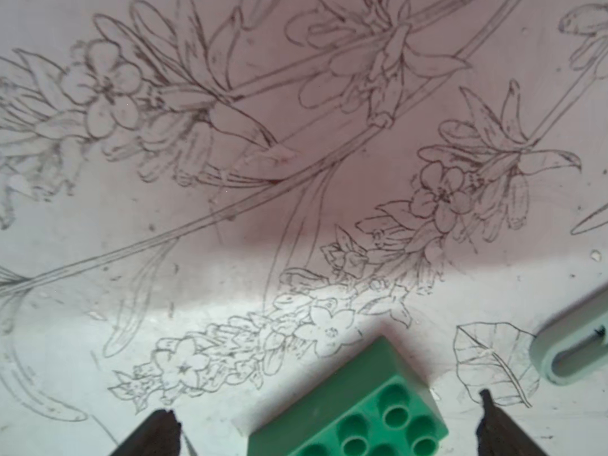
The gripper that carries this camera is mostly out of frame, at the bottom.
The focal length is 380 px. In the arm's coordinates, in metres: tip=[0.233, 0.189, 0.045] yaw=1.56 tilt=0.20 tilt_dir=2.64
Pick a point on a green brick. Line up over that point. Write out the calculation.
Green brick: at (336, 446)
Going straight down, the gripper lands at: (317, 336)
Gap right in the image ≈ 0.005 m
Gap up in the image ≈ -0.027 m
Image right, in the arm's axes = (cos(yaw), sin(yaw)) = (cos(1.56), sin(1.56)) = (0.011, 1.000)
Image up, in the arm's axes = (-sin(yaw), cos(yaw)) = (-1.000, 0.011)
Move = gap right * image right + gap up * image up = 0.005 * (0.011, 1.000) + (-0.027) * (-1.000, 0.011) = (0.027, 0.005) m
Target = tip + move = (0.233, 0.189) + (0.027, 0.005) = (0.260, 0.194) m
Distance to move = sqrt(0.027^2 + 0.005^2) = 0.027 m
Lined up already (within 0.02 m)? 0.027 >= 0.02, so no
